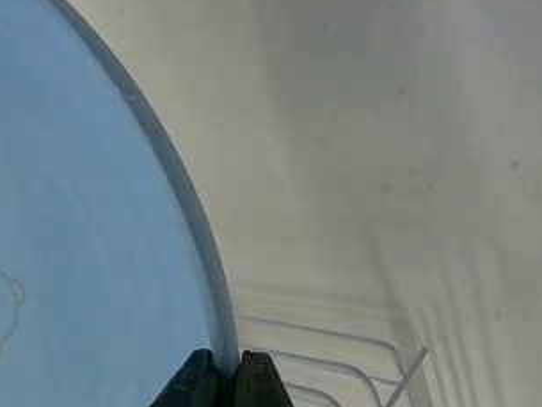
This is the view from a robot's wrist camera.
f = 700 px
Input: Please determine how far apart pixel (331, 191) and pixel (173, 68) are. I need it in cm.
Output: About 11.3 cm.
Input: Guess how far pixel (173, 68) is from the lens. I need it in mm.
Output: About 385 mm.
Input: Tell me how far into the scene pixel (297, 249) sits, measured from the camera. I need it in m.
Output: About 0.382 m.
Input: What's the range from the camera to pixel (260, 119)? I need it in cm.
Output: About 35.8 cm.
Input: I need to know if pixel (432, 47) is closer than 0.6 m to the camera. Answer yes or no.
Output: Yes.
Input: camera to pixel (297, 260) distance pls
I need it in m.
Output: About 0.386 m.
